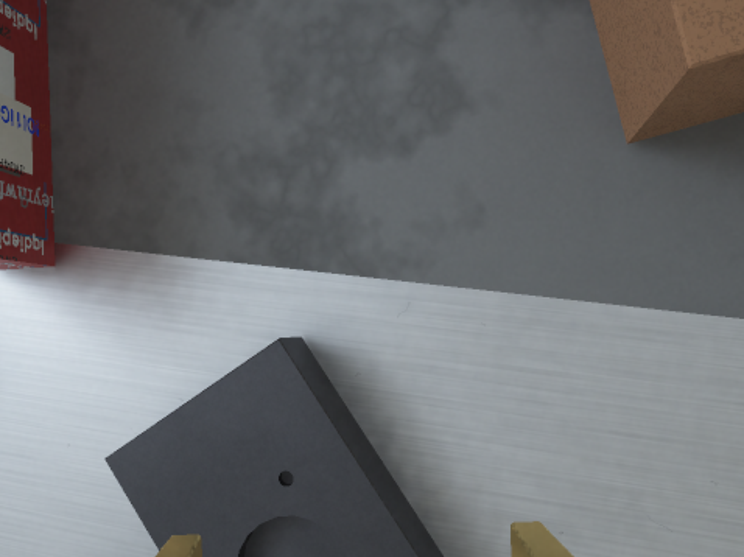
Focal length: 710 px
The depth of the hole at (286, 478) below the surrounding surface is 0.3 cm.
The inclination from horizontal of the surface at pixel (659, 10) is 90 deg.
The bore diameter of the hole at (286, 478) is 0.5 cm.
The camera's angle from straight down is 9 deg.
